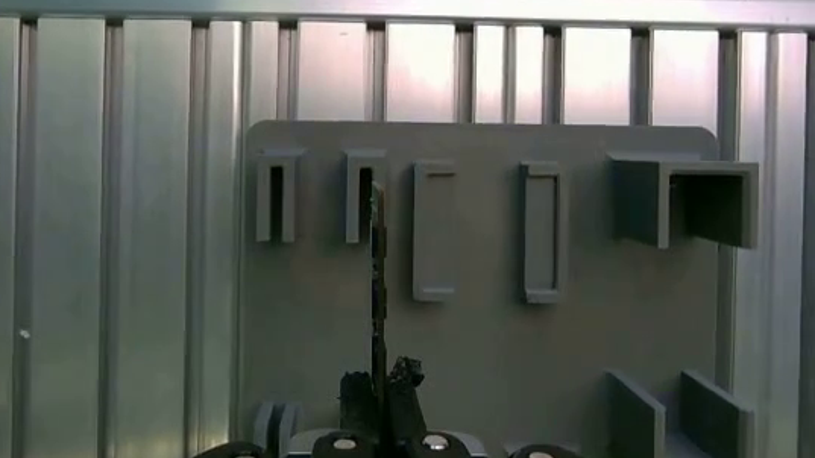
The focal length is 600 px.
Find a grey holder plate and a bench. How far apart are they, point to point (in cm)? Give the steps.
Grey holder plate: at (490, 364), depth ≈ 26.2 cm
Bench: at (52, 228), depth ≈ 26.9 cm
Offset in the image plane ≈ 20.4 cm
Depth offset = 26.9 - 26.2 = 0.7 cm
Straight-line distance = √(offset in the image plane² + depth offset²) = √(20.4² + 0.7²) = 20.4 cm
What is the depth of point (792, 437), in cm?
26.8
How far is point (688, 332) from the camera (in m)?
0.262
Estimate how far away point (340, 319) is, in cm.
26.3
